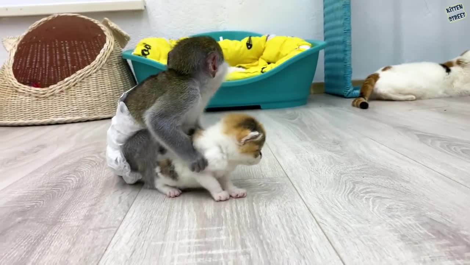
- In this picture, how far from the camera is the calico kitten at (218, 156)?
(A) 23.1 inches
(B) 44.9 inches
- A
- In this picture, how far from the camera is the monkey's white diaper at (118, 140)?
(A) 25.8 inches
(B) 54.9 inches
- A
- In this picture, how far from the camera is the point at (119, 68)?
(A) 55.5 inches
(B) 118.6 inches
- A
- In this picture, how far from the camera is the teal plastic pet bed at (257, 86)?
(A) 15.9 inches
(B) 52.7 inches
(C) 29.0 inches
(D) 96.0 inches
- B
